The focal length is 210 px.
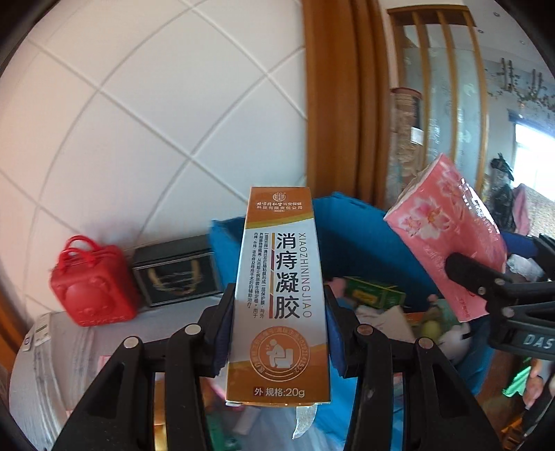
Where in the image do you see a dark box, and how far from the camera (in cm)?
[177, 273], 58.2 cm

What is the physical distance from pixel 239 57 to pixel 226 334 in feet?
2.679

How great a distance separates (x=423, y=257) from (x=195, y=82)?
2.421 feet

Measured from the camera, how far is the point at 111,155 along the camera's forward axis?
0.475 metres

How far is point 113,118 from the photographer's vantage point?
0.429 metres

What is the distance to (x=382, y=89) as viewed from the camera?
0.740 meters

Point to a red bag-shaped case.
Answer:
(92, 284)

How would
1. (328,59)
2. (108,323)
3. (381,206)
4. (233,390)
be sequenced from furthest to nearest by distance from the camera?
(381,206)
(328,59)
(108,323)
(233,390)

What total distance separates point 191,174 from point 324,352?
0.687 meters

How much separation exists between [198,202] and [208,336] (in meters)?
0.685

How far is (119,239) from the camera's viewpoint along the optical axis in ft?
1.894

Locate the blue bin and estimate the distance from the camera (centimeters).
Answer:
[353,243], 61.0 centimeters

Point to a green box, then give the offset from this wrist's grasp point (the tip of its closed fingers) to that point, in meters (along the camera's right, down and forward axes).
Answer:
[374, 295], offset (0.250, 0.121, 0.357)

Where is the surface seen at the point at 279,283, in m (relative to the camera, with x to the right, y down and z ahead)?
(0.001, 0.025, 0.106)

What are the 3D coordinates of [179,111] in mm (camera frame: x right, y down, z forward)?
(-305, -385, 540)

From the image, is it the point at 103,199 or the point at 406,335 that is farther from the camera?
the point at 103,199

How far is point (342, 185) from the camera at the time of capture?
84.9 centimetres

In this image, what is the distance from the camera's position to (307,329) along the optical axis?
0.089m

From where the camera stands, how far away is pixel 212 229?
47.5 centimetres

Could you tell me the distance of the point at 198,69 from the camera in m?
0.505

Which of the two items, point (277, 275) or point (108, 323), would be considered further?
point (108, 323)

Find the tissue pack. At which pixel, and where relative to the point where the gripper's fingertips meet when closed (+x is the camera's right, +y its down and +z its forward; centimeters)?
[447,239], offset (11.1, -3.1, -2.5)
